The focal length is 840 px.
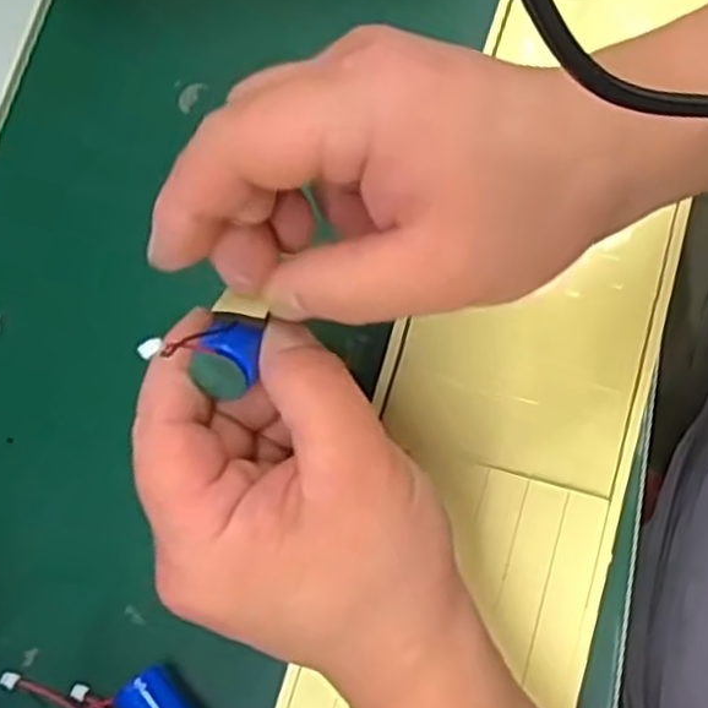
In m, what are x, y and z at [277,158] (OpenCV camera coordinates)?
(-0.017, -0.046, 0.201)

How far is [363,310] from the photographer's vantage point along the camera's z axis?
0.747 feet

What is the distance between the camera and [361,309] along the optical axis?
22.7 cm

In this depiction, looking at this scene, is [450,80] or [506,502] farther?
[506,502]

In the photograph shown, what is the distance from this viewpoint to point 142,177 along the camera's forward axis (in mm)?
373

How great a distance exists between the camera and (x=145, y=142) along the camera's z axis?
0.375 meters

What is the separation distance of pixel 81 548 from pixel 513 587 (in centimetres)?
16.6

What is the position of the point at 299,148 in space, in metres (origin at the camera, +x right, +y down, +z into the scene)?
(-0.012, -0.049, 0.199)

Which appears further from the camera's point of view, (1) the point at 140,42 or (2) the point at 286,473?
(1) the point at 140,42

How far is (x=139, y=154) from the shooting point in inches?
14.71

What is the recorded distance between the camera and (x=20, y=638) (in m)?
0.334

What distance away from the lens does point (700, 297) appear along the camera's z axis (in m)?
0.489

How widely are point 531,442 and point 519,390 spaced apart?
21mm

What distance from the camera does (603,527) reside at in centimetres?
29.7

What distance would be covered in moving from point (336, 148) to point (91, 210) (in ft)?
0.661

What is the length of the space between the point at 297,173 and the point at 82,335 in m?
0.191

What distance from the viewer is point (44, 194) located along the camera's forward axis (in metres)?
0.372

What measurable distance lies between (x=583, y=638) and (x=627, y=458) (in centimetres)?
6.6

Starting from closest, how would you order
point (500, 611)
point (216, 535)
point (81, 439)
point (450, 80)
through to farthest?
point (450, 80) → point (216, 535) → point (500, 611) → point (81, 439)

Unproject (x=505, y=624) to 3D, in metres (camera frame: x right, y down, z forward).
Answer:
(0.054, 0.094, 0.291)

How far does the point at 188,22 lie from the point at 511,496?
0.259 m

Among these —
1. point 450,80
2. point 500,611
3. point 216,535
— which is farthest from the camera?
point 500,611

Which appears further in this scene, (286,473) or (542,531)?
(542,531)
